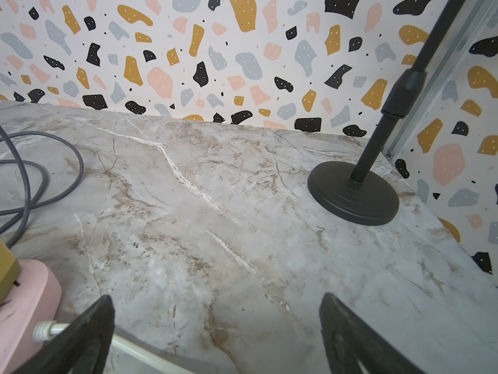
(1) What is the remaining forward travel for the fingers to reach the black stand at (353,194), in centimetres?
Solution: It's 17.8 cm.
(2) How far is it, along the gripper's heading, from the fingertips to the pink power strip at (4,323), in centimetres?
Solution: Roughly 2.3 cm.
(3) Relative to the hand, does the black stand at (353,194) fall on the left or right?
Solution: For the black stand at (353,194), it's right.
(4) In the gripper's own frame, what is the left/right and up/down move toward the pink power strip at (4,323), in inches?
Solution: It's 5.6 in left and 2.0 in down.
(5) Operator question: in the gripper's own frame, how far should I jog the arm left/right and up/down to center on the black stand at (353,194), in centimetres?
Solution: Shift 17.4 cm right and 4.3 cm down.
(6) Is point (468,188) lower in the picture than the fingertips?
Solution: No.
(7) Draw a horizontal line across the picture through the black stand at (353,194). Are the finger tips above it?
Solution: No.
